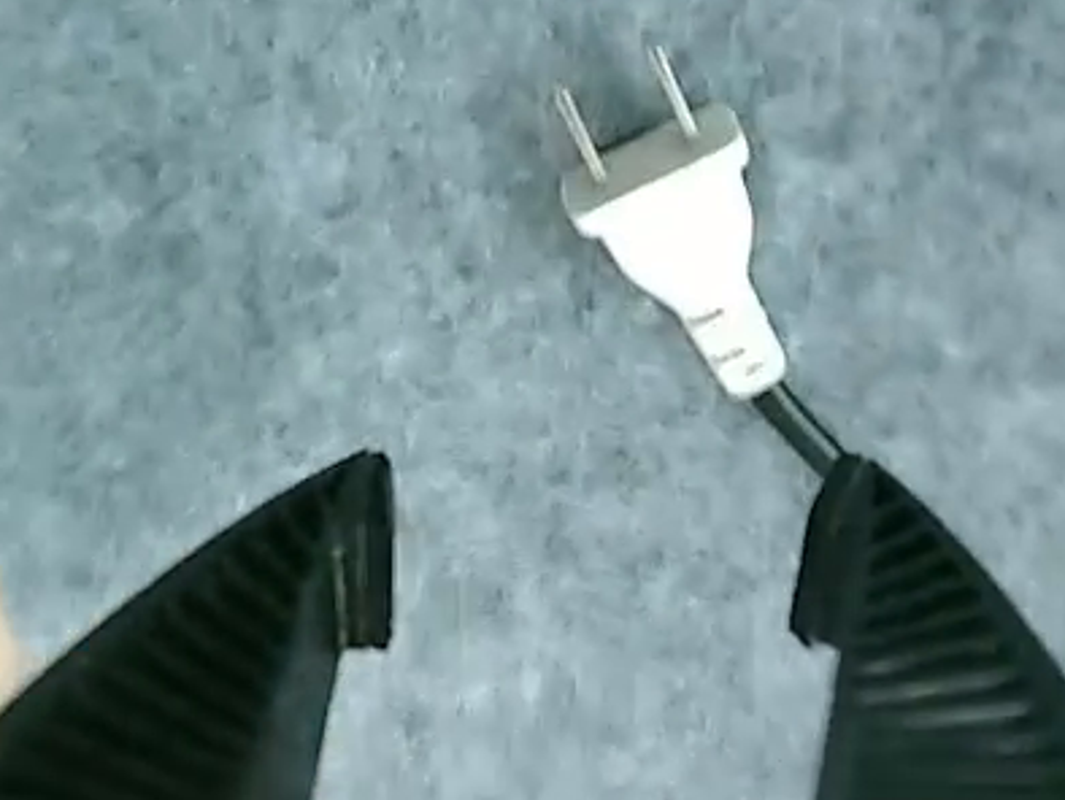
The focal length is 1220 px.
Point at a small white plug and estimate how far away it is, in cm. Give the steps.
Location: (663, 195)
Edge pixels: (600, 240), (751, 213)
Size in the image = sqrt((751 - 600)^2 + (240 - 213)^2) = 153 px
Actual size: about 2.3 cm
Depth = focal length * actual size / size in the image = 1220 * 2.3 / 153 = 18.3 cm
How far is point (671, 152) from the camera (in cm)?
17.6
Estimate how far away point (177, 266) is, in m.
0.183
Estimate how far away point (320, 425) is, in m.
0.196
